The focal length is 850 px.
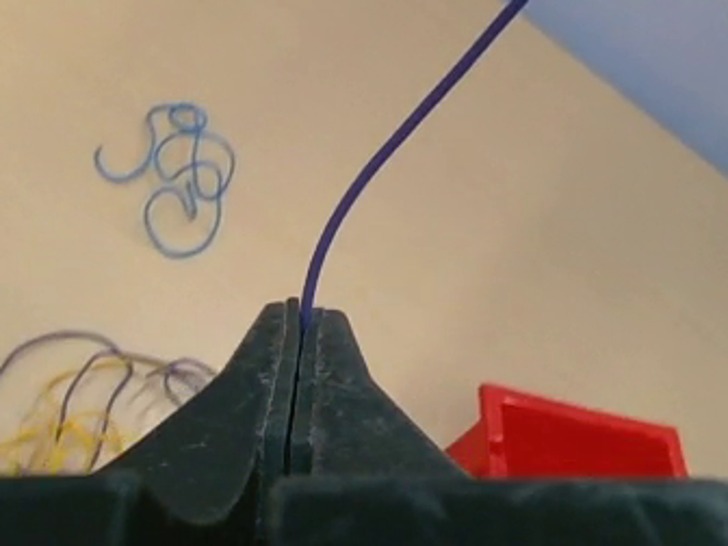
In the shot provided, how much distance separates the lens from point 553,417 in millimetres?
437

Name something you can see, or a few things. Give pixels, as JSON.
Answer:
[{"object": "cable", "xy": [464, 66]}]

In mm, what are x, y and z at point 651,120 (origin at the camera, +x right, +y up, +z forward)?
(266, 142, 785)

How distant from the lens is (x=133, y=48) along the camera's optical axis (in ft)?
1.832

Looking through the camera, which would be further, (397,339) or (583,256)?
(583,256)

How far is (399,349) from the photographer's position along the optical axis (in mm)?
515

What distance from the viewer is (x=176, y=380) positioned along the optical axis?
0.442 metres

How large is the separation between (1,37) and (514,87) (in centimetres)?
41.0

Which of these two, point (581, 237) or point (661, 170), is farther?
point (661, 170)

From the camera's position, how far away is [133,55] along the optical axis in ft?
1.820

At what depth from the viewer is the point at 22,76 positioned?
50.6 centimetres

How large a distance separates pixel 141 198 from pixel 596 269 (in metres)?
0.335

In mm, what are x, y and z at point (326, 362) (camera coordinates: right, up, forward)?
(-5, -12, 111)

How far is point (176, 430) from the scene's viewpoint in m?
0.090

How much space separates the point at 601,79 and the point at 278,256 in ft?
1.391

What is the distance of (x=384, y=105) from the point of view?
0.634m

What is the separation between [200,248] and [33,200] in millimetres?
96

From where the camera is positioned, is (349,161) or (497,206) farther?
(497,206)
